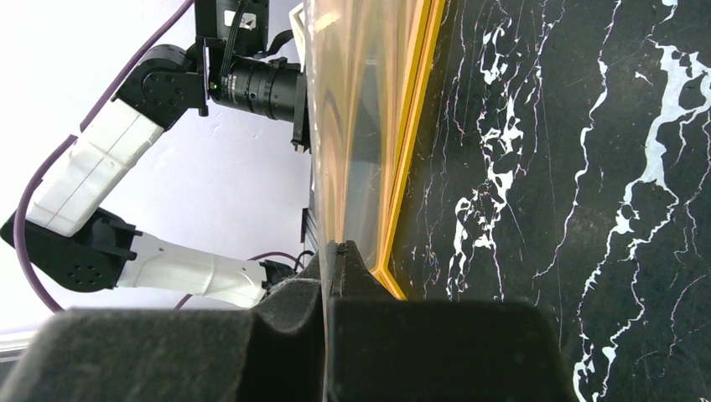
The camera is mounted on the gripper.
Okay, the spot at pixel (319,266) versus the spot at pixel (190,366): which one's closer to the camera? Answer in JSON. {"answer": "spot at pixel (190,366)"}
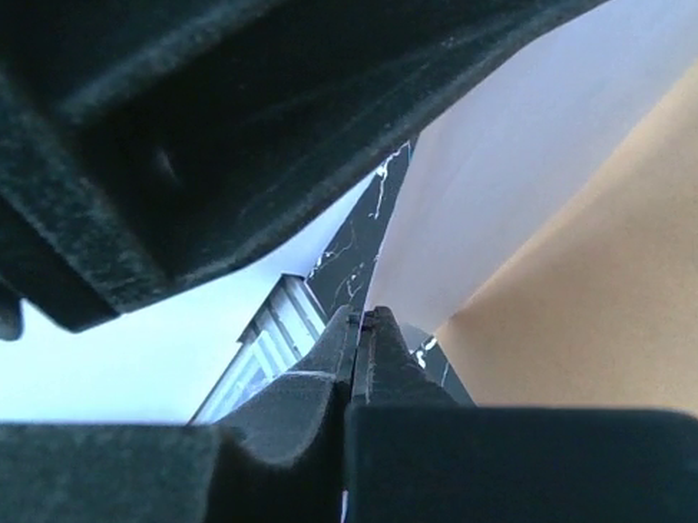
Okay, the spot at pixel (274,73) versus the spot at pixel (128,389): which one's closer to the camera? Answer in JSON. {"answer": "spot at pixel (274,73)"}
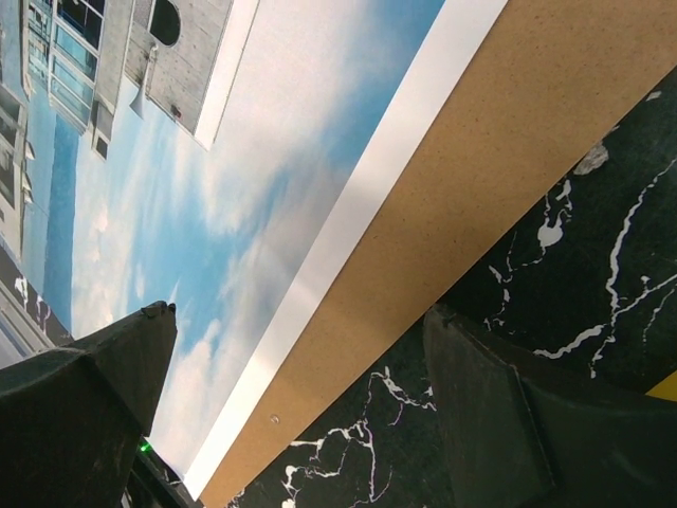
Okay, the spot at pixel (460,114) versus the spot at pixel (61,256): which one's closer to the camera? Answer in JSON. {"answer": "spot at pixel (460,114)"}
